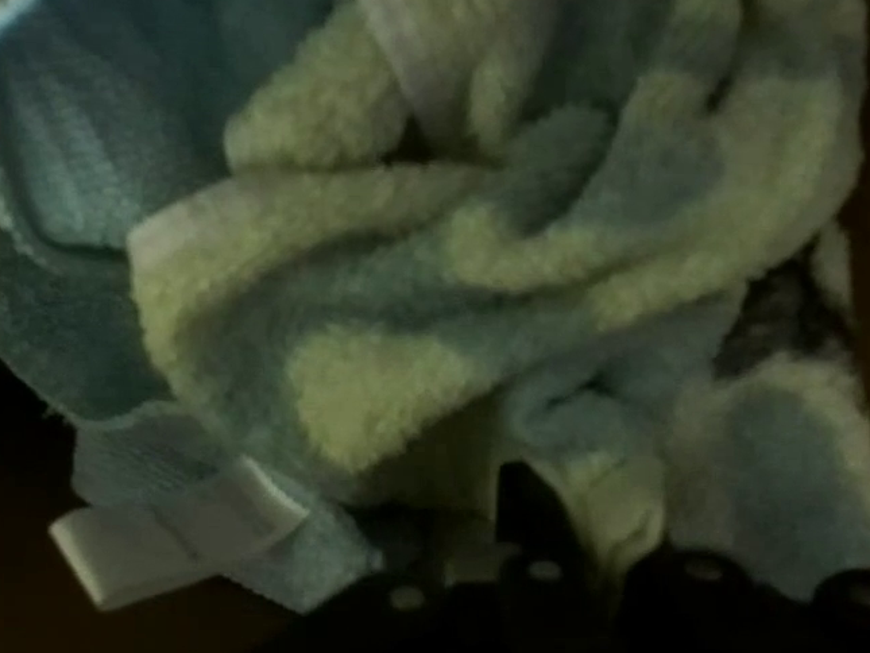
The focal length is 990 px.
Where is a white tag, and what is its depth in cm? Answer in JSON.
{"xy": [143, 564], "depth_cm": 16.1}
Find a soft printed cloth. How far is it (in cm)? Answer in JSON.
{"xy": [420, 197], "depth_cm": 13.3}
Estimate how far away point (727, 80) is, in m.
0.134
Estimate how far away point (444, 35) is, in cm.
12.9
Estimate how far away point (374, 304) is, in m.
0.139
